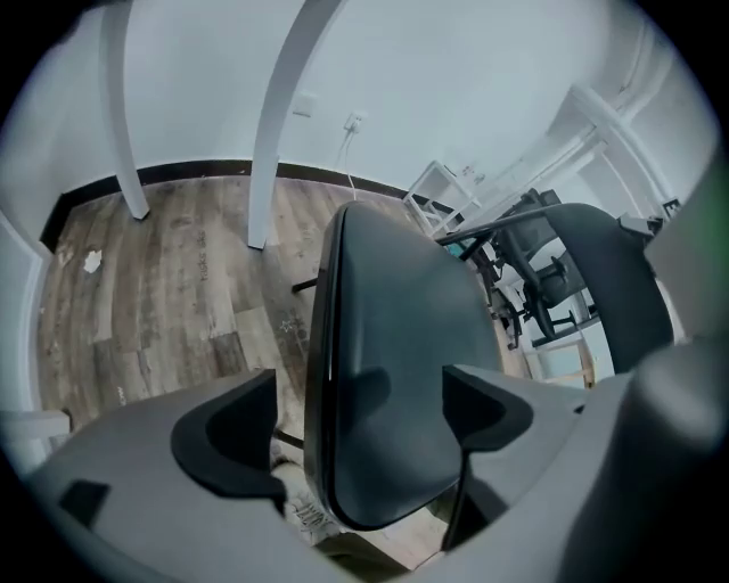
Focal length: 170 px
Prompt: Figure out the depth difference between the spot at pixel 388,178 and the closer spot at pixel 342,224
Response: The extra depth of the spot at pixel 388,178 over the spot at pixel 342,224 is 0.88 metres.

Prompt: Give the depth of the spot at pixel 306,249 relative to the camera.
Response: The depth of the spot at pixel 306,249 is 0.65 metres.

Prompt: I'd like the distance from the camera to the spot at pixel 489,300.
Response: The depth of the spot at pixel 489,300 is 1.29 metres.

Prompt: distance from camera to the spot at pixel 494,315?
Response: Measured from the camera, the spot at pixel 494,315 is 1.37 metres away.

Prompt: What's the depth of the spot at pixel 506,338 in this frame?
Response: The spot at pixel 506,338 appears at a camera distance of 1.43 metres.

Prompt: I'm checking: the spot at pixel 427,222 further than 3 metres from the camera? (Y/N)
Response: N

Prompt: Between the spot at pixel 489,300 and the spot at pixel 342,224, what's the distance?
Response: The actual distance between the spot at pixel 489,300 and the spot at pixel 342,224 is close to 1.57 metres.

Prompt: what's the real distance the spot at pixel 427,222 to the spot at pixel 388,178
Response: The spot at pixel 427,222 and the spot at pixel 388,178 sit about 0.44 metres from each other.

